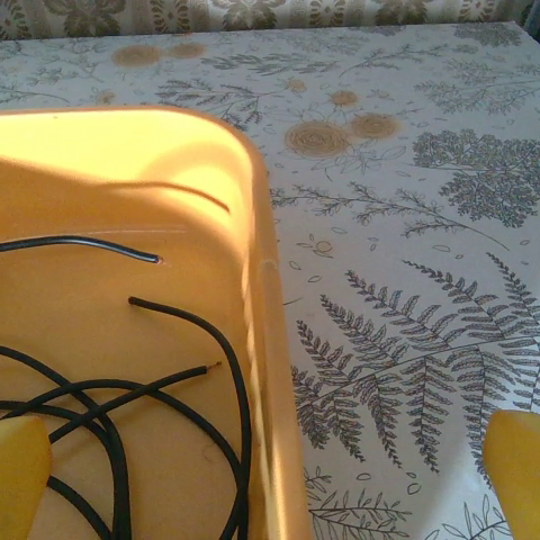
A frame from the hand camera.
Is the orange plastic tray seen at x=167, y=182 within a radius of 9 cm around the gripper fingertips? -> No.
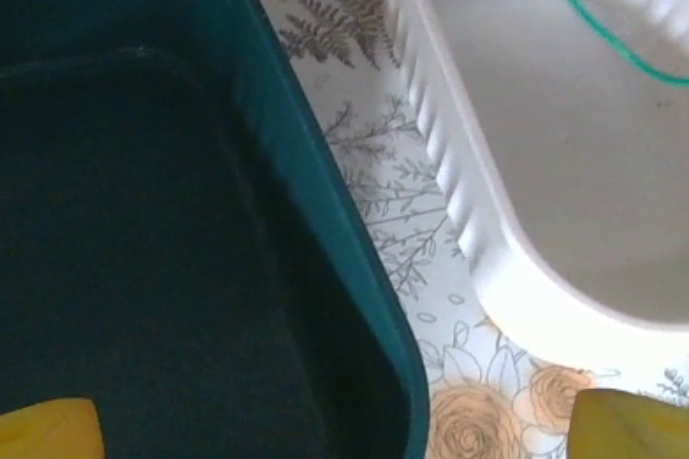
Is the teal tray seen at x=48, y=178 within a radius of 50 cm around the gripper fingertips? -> Yes.
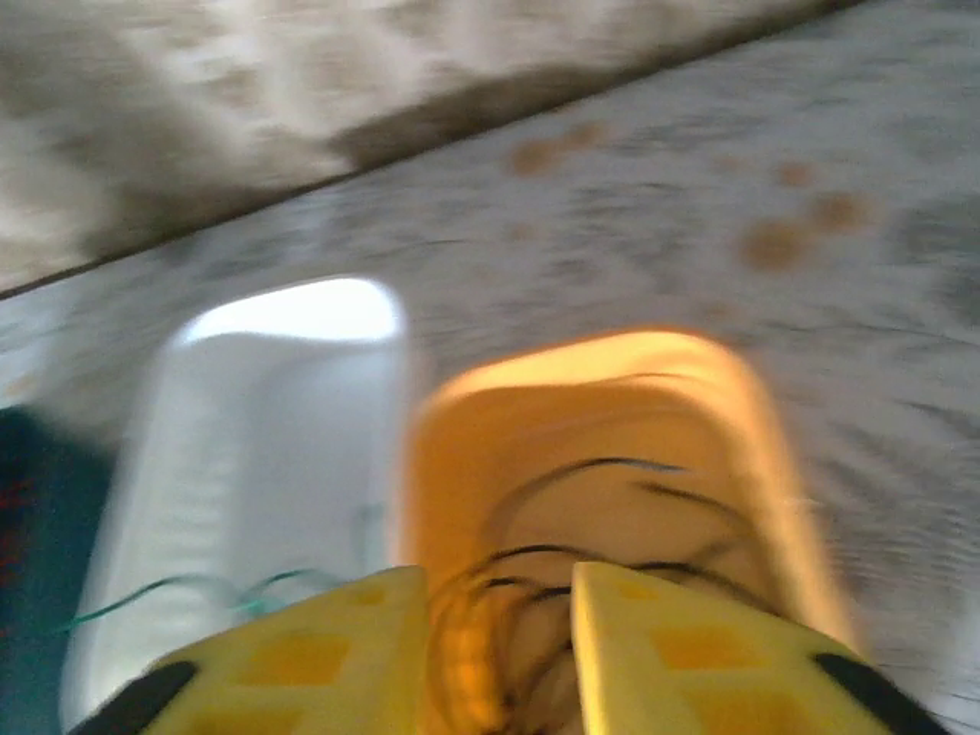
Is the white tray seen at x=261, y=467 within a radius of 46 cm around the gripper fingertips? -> Yes.
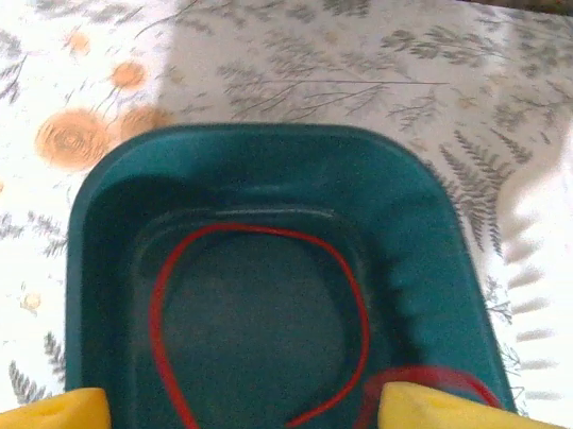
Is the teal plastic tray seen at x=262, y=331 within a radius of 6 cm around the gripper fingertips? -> No.
